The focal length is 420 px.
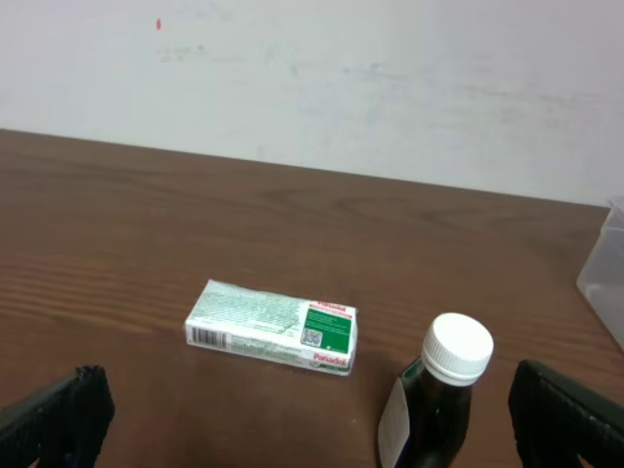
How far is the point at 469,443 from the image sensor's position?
275 mm

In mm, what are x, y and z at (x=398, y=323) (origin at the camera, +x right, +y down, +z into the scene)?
(74, 77, 366)

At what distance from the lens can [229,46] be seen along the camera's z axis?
0.540 m

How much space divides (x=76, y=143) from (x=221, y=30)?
0.269 metres

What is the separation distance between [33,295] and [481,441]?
35.4cm

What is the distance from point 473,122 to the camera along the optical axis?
58.3cm

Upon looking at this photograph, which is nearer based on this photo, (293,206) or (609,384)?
(609,384)

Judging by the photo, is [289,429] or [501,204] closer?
[289,429]

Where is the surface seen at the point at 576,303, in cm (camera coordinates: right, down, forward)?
(26.5, 7.0, 42.7)

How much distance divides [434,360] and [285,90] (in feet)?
1.492

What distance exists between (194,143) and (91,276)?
30.2 centimetres

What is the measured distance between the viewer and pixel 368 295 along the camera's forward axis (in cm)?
39.2

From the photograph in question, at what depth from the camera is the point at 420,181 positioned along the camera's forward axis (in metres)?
0.633

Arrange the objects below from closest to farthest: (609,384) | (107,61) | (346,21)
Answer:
(609,384) < (346,21) < (107,61)

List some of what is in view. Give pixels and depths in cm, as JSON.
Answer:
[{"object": "white cap", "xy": [458, 347], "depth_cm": 19.6}, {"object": "white-and-green box", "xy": [272, 325], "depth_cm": 30.4}]

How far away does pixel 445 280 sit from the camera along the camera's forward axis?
17.00 inches

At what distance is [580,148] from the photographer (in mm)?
597

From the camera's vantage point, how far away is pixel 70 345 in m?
0.298
